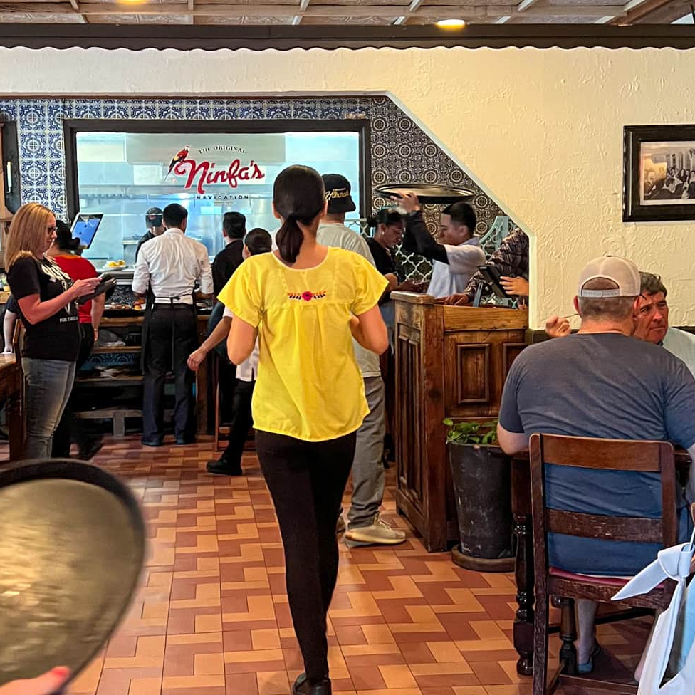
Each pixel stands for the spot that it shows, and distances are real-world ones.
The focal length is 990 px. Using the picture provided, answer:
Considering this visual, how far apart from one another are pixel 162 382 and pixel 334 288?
4621 millimetres

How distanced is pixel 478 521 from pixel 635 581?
200 centimetres

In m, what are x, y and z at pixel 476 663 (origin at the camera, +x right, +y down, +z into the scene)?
(0.45, 1.11, 3.54)

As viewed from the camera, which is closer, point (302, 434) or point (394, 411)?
point (302, 434)

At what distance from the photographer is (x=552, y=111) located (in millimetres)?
5191

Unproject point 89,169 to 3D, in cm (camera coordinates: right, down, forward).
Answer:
(-260, -179, 987)

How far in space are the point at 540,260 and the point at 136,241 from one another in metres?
5.79

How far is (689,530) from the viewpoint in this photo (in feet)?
10.4

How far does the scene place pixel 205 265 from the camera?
7.65m

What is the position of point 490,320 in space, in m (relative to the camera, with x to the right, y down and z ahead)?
(0.70, -0.13, 4.94)

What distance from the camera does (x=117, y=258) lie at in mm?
10000

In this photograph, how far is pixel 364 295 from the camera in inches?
128

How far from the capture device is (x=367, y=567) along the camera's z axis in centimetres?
463

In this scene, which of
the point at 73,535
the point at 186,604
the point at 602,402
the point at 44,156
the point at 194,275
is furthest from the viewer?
the point at 44,156

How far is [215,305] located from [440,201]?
2.37 metres

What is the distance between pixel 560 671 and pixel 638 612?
1.80 feet

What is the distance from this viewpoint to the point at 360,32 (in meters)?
5.06

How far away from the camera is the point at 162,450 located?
7414mm

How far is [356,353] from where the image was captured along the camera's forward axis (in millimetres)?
5059

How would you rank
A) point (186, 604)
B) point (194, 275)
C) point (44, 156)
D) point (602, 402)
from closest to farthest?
1. point (602, 402)
2. point (186, 604)
3. point (194, 275)
4. point (44, 156)

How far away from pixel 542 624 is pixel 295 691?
85 cm

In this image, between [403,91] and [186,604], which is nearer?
[186,604]

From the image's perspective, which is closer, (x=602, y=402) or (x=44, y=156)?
(x=602, y=402)
